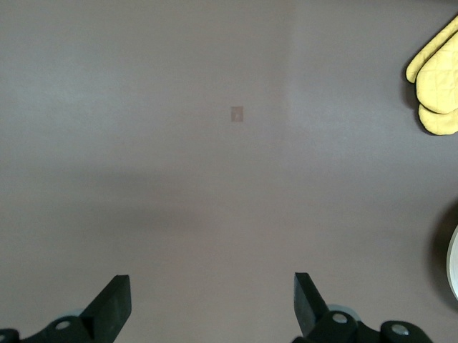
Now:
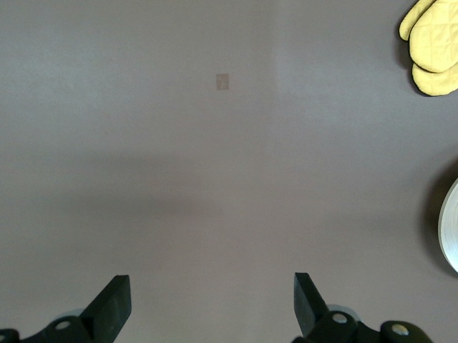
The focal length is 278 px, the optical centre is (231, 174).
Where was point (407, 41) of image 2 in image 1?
[414, 83]
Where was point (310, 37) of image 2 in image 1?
[322, 75]
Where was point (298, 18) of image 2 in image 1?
[311, 57]
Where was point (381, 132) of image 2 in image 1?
[389, 167]
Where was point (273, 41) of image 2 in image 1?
[287, 78]
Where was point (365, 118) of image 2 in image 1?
[373, 154]
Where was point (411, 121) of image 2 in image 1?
[417, 157]
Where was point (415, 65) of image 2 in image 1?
[421, 106]
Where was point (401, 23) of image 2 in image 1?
[407, 67]
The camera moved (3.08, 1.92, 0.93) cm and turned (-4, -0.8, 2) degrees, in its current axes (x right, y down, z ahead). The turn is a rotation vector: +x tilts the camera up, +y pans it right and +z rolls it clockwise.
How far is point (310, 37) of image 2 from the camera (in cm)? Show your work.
Match in image 1: (322, 75)
Lens distortion: small
Corrected for the turn = (322, 75) rotated by (4, 0.8, -2) degrees = (325, 49)
Parallax in x = 325 - 310 = 15 px
Pixels from centre = 325 - 231 = 94 px
Depth = (focal length * move right - pixels from centre * move ahead) / parallax = (278 * 3.08 - 94 * 0.93) / 15 = (856.24 - 87.42) / 15 = 768.82 / 15 = 51.3 cm
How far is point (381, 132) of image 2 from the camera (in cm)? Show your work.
Match in image 1: (389, 167)
Lens distortion: small
Corrected for the turn = (389, 167) rotated by (4, 0.8, -2) degrees = (394, 142)
Parallax in x = 394 - 381 = 13 px
Pixels from centre = 394 - 231 = 163 px
Depth = (focal length * move right - pixels from centre * move ahead) / parallax = (278 * 3.08 - 163 * 0.93) / 13 = (856.24 - 151.59) / 13 = 704.65 / 13 = 54.2 cm
